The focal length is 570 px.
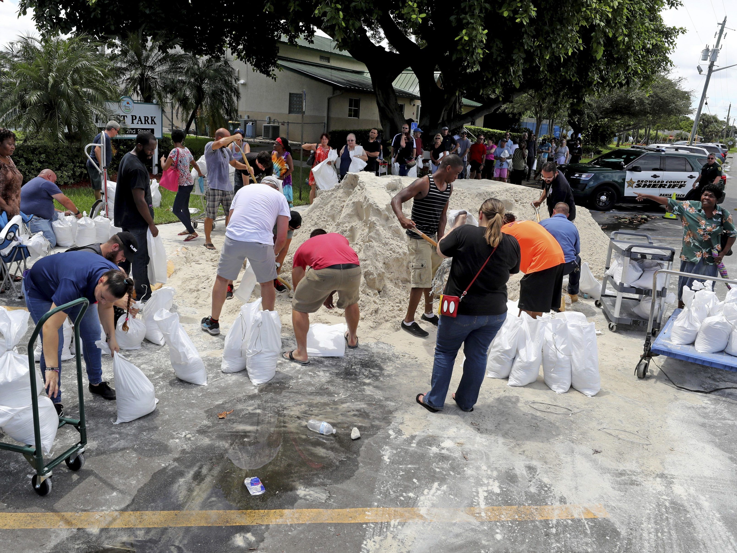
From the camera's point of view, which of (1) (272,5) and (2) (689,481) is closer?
(2) (689,481)

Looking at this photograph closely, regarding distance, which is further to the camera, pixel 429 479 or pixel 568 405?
pixel 568 405

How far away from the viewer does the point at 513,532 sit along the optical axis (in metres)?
3.17

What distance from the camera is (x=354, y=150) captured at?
460 inches

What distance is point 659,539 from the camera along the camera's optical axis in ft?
10.4

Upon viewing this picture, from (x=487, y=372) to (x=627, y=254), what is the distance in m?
2.48

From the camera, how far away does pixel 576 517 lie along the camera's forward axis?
10.9 ft

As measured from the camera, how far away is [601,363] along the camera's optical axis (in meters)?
5.62

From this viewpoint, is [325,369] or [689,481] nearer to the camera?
[689,481]

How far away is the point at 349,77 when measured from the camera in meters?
30.5

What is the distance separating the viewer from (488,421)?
4.34 metres

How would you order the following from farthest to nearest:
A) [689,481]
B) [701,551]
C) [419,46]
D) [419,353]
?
[419,46] > [419,353] > [689,481] > [701,551]

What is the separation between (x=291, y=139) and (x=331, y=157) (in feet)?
61.9

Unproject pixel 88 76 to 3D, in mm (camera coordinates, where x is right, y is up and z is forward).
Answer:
(-6439, 4589, 13086)

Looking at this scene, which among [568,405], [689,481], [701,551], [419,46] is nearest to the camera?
[701,551]

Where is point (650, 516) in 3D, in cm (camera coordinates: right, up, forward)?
(166, -141, 335)

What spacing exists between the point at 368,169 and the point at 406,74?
24.2m

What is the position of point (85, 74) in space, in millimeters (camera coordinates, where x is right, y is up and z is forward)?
(-6498, 4633, 13047)

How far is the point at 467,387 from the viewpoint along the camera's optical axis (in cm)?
438

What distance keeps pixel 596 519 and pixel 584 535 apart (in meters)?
0.18

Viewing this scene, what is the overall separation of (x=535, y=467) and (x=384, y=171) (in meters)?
11.1

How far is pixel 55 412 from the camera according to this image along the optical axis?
3.33 metres

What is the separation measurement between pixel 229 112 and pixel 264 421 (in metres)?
23.9
